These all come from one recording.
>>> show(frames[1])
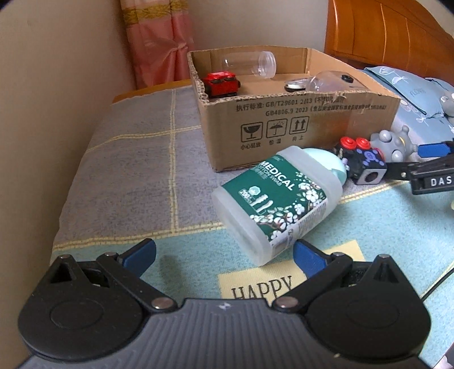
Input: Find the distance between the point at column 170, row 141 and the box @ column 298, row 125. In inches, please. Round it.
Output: About 6 inches
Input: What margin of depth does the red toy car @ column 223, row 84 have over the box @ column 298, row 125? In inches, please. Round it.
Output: About 3 inches
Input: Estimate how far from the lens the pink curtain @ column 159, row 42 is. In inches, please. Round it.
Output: About 22 inches
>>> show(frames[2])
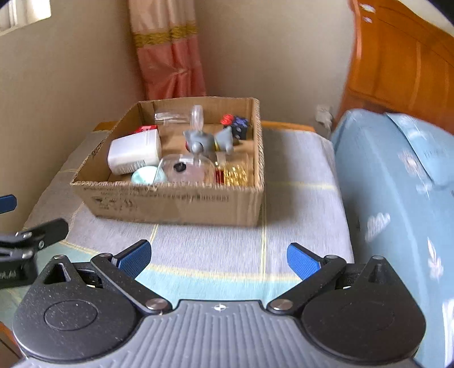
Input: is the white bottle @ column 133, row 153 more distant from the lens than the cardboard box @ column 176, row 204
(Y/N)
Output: Y
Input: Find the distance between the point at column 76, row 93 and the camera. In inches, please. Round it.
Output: About 17 inches
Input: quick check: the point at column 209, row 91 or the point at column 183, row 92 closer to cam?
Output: The point at column 183, row 92
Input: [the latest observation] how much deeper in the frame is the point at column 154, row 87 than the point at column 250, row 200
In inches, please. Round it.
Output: About 20 inches
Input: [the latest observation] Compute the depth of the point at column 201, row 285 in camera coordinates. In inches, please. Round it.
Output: About 9 inches
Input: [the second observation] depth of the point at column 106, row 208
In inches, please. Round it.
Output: About 10 inches
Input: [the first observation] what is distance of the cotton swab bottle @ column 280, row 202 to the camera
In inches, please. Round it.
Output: About 5 inches
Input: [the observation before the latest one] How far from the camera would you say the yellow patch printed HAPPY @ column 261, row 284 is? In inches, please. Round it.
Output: About 5 inches
